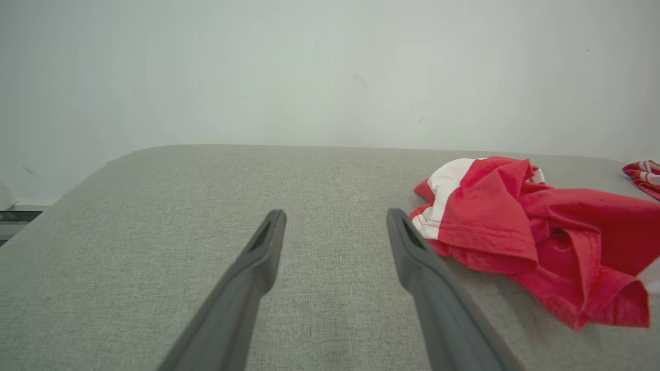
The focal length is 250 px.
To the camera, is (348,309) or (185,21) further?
(185,21)

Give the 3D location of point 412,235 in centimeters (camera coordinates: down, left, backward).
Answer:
(2.0, -2.9, -9.0)

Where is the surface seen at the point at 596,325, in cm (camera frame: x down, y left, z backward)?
(11.5, -20.8, -18.7)

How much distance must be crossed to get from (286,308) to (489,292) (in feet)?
0.533

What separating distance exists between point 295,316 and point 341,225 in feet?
0.329

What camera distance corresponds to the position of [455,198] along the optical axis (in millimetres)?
225

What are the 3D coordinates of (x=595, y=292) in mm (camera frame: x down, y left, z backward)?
(73, -168, -154)

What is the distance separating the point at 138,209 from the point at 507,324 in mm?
364

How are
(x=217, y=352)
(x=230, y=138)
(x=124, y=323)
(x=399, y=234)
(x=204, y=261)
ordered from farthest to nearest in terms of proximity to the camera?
(x=230, y=138) → (x=204, y=261) → (x=124, y=323) → (x=399, y=234) → (x=217, y=352)

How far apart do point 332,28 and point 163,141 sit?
1.668 feet

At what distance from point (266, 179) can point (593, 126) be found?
90.8cm

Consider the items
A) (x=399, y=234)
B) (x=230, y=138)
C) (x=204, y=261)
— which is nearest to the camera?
(x=399, y=234)

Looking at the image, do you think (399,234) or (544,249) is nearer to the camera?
(399,234)

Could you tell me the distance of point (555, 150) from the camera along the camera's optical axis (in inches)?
28.48

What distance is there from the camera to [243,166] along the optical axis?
0.370 m

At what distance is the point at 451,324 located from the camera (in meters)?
0.061

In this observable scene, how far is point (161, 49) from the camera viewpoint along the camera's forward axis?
1.827 feet

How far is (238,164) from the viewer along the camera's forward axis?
376 millimetres

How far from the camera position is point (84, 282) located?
200mm

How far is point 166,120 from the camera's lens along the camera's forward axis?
638 mm

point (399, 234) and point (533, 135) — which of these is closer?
point (399, 234)

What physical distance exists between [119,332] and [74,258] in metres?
0.105

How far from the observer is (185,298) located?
191 millimetres
